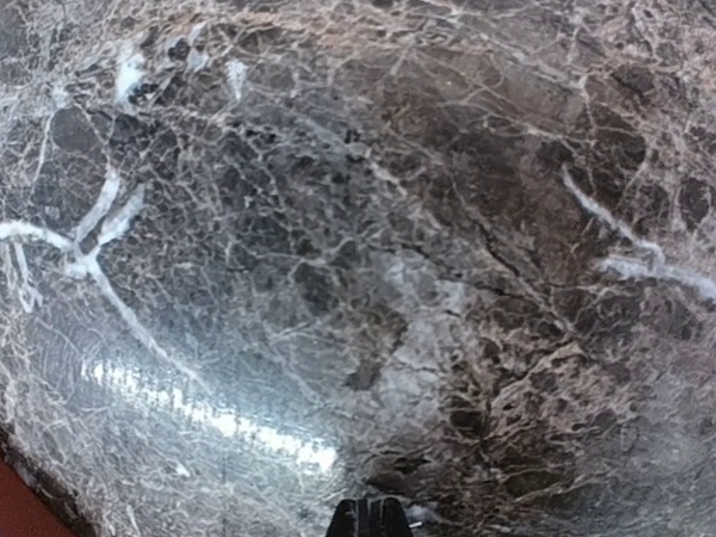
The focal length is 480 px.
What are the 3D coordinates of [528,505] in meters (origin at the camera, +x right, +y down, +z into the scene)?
(0.037, 0.052, 0.092)

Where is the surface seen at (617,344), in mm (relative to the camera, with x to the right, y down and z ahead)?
(51, 15, 84)

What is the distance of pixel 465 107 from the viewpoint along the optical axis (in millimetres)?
85

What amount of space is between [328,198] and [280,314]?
0.085ft

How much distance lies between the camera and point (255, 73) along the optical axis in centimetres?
9.3

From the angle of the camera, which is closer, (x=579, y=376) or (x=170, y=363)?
(x=579, y=376)

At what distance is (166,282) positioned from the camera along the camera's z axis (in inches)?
4.10

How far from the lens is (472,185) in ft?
0.28

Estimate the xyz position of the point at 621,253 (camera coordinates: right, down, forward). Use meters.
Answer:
(0.050, -0.003, 0.082)

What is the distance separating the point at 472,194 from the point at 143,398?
9.2cm

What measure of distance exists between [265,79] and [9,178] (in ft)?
0.28

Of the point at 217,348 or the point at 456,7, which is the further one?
the point at 217,348

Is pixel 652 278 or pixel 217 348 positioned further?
pixel 217 348

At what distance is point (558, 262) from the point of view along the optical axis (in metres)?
0.09

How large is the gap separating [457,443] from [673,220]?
6.3cm

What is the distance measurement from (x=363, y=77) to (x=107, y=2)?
7.4 cm

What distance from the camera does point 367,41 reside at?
88 millimetres

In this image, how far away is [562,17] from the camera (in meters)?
0.08

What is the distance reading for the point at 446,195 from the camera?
8.8cm

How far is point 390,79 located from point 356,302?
4.4cm

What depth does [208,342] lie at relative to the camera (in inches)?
4.08
